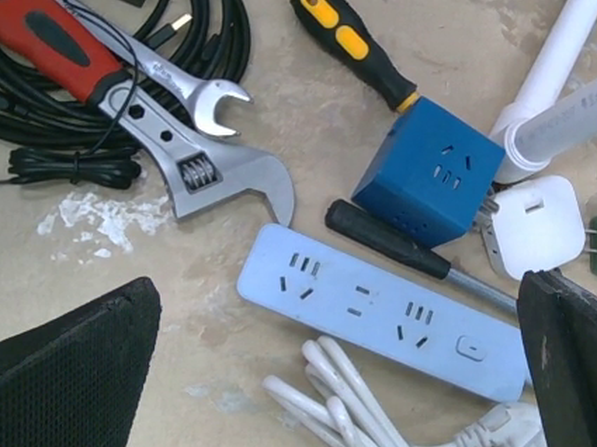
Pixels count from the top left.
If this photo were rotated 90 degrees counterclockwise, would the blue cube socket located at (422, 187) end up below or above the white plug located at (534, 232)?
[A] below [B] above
[A]

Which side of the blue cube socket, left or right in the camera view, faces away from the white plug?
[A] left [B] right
[A]

